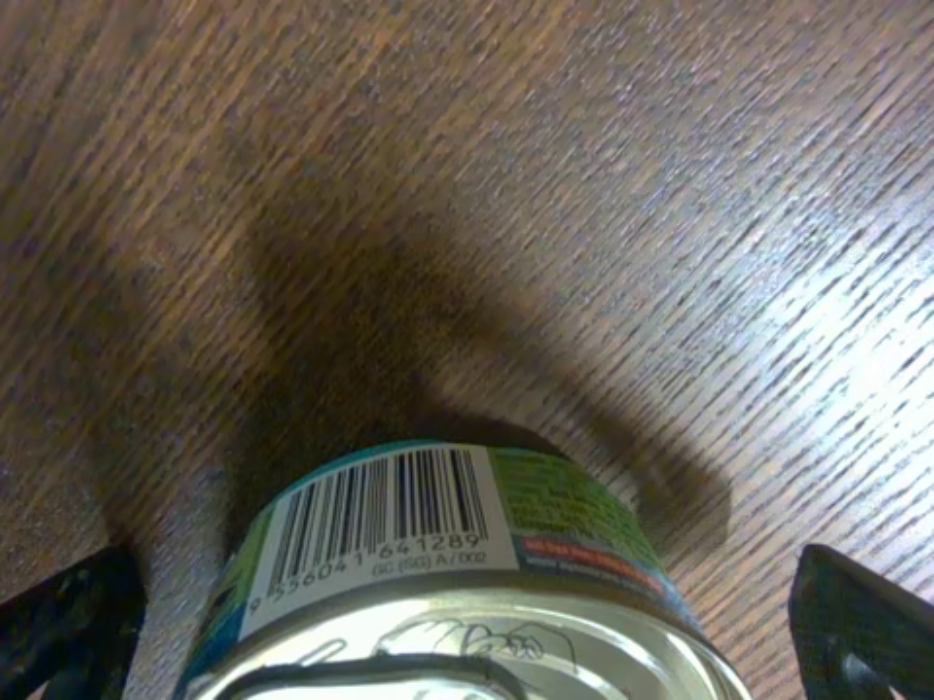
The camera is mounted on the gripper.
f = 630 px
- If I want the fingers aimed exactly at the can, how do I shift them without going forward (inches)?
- 0.1 in left, 0.9 in up
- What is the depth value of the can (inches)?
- about 2.5 in
